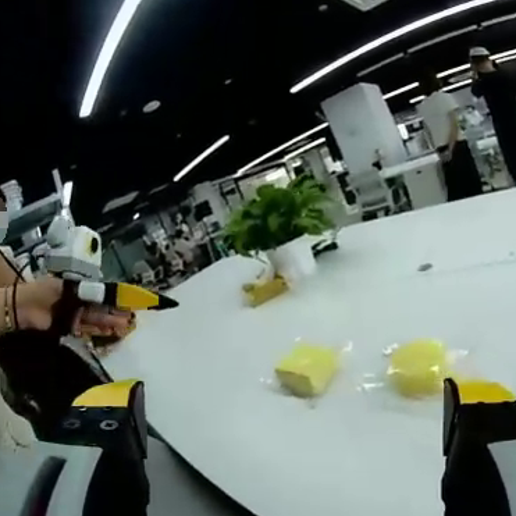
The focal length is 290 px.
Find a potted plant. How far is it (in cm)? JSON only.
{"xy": [271, 224], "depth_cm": 84.2}
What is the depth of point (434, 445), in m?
0.236
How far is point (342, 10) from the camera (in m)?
2.472
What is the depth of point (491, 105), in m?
2.015
